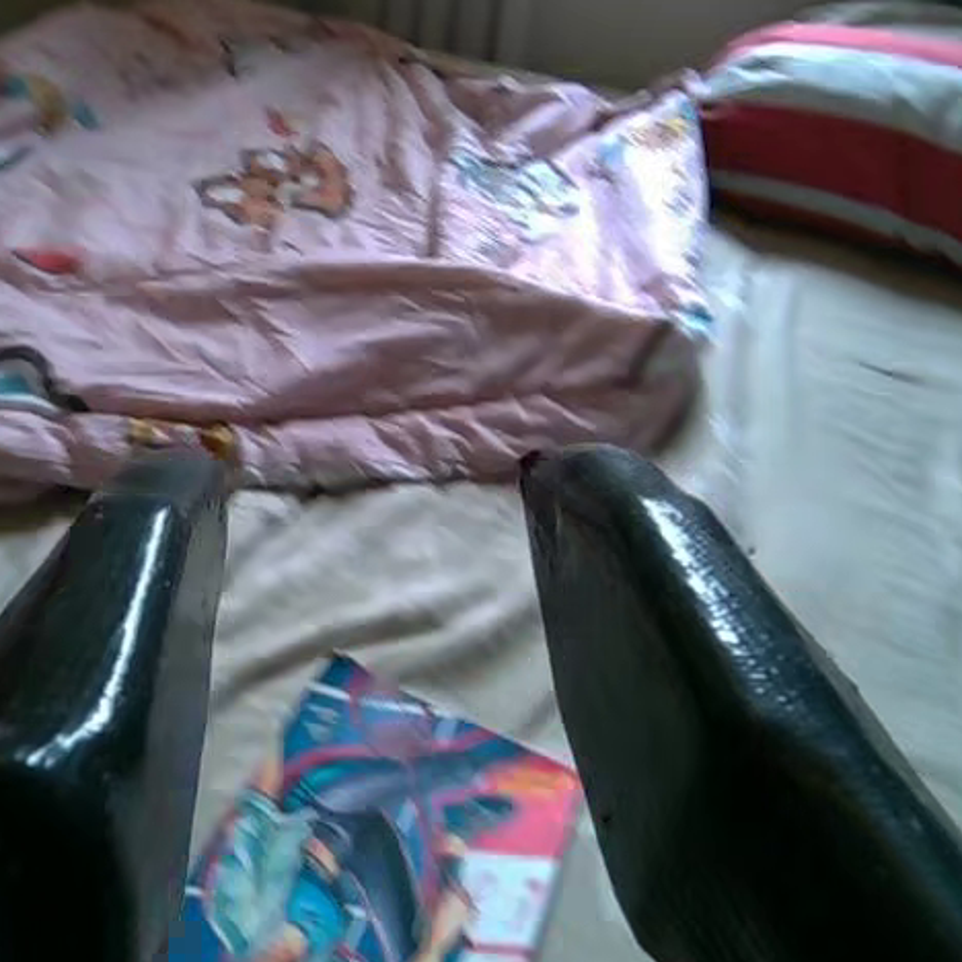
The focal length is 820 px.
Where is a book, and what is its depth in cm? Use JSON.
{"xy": [391, 847], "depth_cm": 37.5}
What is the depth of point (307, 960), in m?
0.34
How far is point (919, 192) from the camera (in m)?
0.83
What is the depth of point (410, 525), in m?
0.55
